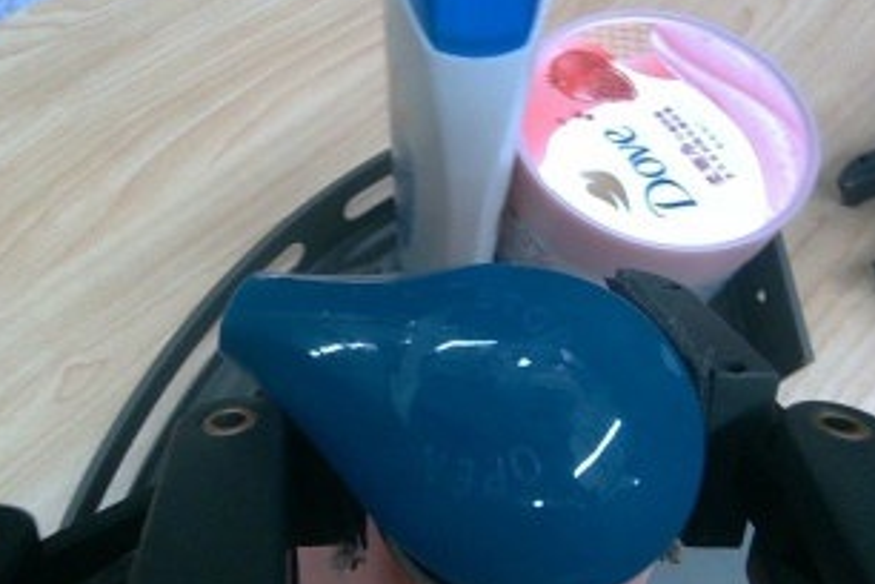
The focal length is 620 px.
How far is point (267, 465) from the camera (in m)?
0.068
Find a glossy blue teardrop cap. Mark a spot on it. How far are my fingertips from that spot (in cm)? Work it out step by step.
Where the fingertips would meet: pixel (493, 339), depth ≈ 11.4 cm
Glossy blue teardrop cap: pixel (484, 390), depth ≈ 7.1 cm
Ahead = object depth - fingertip depth = 7.1 - 11.4 = -4.3 cm
Right of the fingertips ≈ -0.5 cm
Down from the fingertips ≈ 0.3 cm
Total distance = sqrt(ahead^2 + right^2 + down^2) = sqrt((-4.3)^2 + (-0.5)^2 + 0.3^2) = 4.3 cm
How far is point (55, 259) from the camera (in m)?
0.247
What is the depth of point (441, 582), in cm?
7.6
